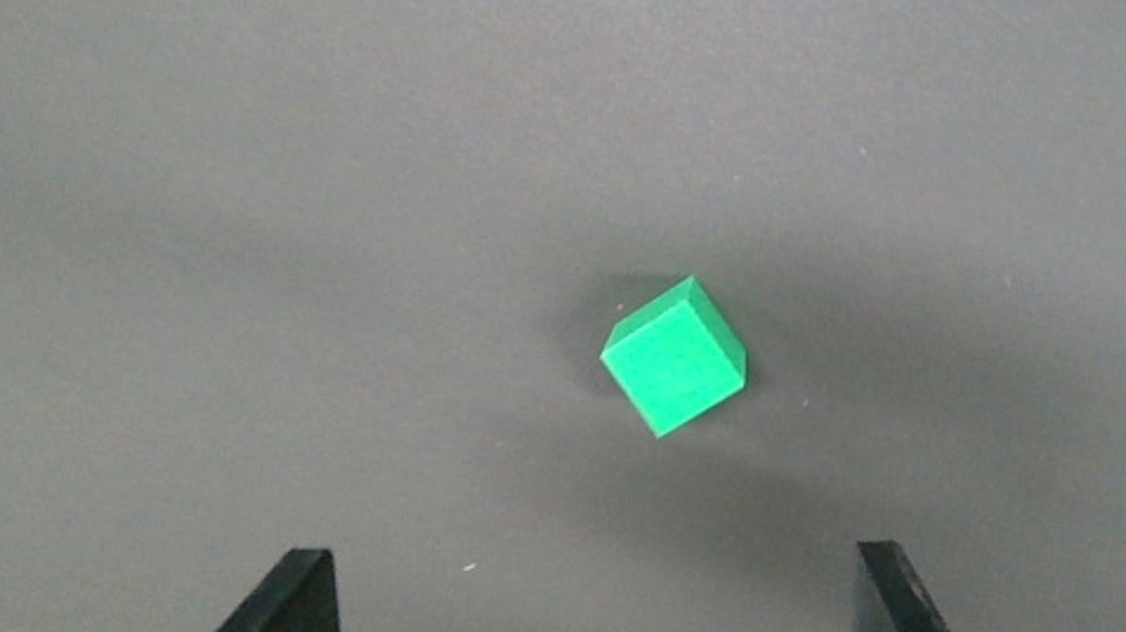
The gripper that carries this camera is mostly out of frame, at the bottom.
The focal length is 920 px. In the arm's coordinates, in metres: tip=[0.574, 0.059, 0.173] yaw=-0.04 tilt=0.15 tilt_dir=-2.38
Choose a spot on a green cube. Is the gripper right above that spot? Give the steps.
Green cube: pixel (673, 357)
Spot straight below the gripper: (669, 367)
Gap right in the image ~ 0.001 m
Gap up in the image ~ 0.004 m
Image right, in the arm's axes = (cos(yaw), sin(yaw)) = (cos(-0.04), sin(-0.04)) = (0.999, -0.040)
Image up, in the arm's axes = (-sin(yaw), cos(yaw)) = (0.040, 0.999)
Move = gap right * image right + gap up * image up = 0.001 * (0.999, -0.040) + 0.004 * (0.040, 0.999) = (0.001, 0.004) m
New position = tip + move = (0.574, 0.059) + (0.001, 0.004) = (0.575, 0.063) m
Distance to move = sqrt(0.001**2 + 0.004**2) = 0.004 m
Lined up (within 0.02 m)? 0.004 < 0.02, so yes
